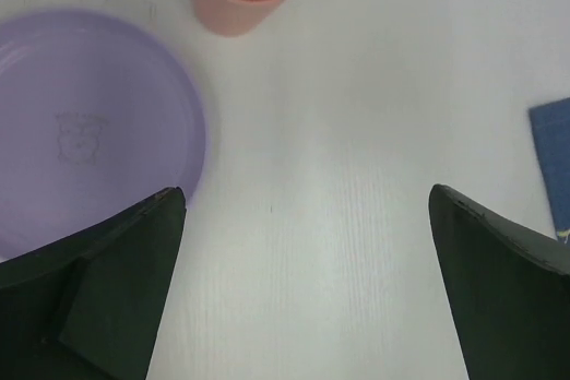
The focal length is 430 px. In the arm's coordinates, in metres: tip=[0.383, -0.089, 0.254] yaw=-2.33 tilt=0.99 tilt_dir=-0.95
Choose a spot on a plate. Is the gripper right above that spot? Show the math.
Plate: at (74, 118)
Where the gripper would land: (233, 185)
Gap right in the image: about -0.128 m
Gap up in the image: about 0.054 m
Image right, in the arm's axes = (cos(yaw), sin(yaw)) = (cos(-2.33), sin(-2.33)) = (-0.688, -0.725)
Image up, in the arm's axes = (-sin(yaw), cos(yaw)) = (0.725, -0.688)
Move = gap right * image right + gap up * image up = -0.128 * (-0.688, -0.725) + 0.054 * (0.725, -0.688) = (0.127, 0.056) m
New position = tip + move = (0.383, -0.089) + (0.127, 0.056) = (0.510, -0.033) m
Length of the move = sqrt(0.127^2 + 0.056^2) = 0.139 m
Lined up (within 0.02 m)? 0.139 >= 0.02, so no
